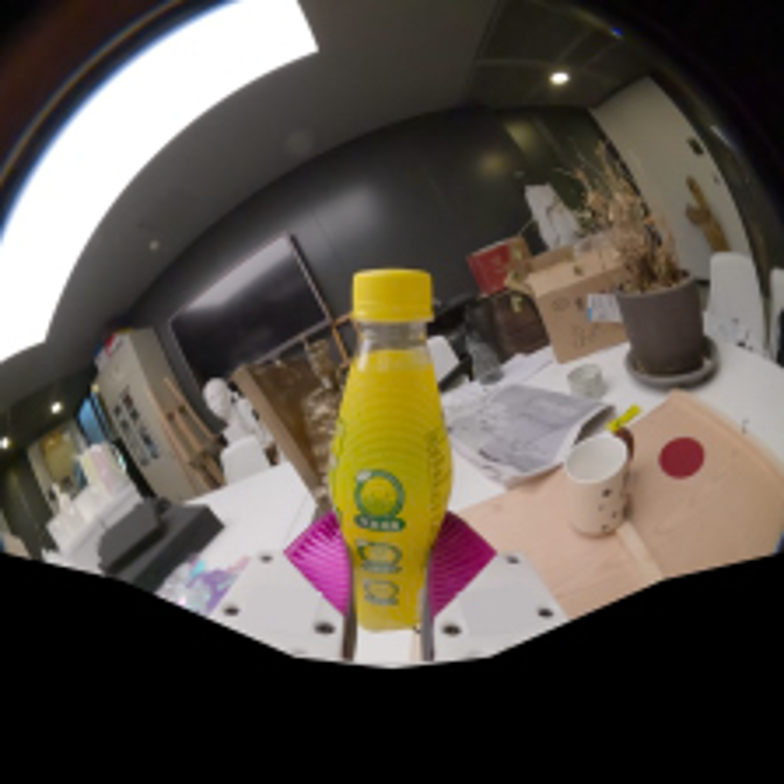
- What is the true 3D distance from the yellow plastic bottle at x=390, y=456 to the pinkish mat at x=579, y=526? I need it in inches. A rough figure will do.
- My estimate is 13 inches.
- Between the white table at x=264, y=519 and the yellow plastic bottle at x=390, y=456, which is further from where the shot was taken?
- I think the white table.
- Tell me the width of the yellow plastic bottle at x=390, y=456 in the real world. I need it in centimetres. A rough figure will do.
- roughly 4 centimetres
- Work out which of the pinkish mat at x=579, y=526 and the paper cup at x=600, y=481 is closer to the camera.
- The paper cup sits closer.
